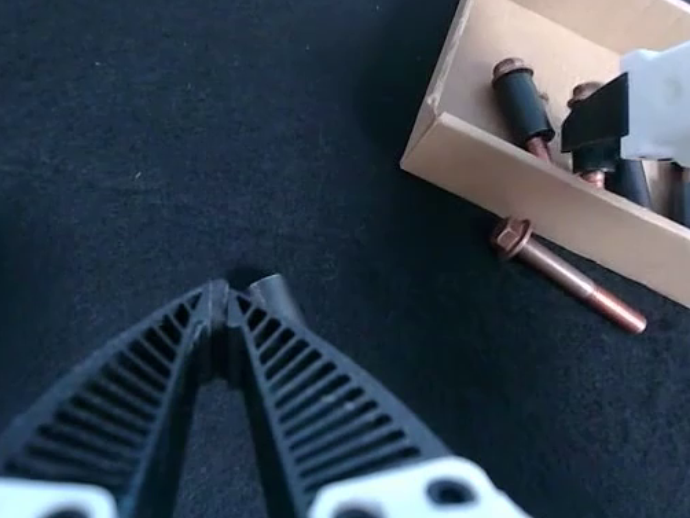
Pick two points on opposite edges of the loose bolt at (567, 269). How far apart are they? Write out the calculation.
Real span ≈ 6.8 cm
Endpoints: (496, 227), (641, 314)
Span in the image = √((641 - 496)² + (314 - 227)²) = 169 px
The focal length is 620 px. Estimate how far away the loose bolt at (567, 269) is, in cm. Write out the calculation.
Depth = focal length · real span / span in the image = 620 · 6.8 / 169 = 24.9 cm
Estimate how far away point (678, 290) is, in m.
0.271
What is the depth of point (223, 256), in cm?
23.7
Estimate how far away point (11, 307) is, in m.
0.214
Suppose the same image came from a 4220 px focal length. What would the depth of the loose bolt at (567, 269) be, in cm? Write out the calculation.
Depth = focal length · real span / span in the image = 4220 · 6.8 / 169 = 169.8 cm
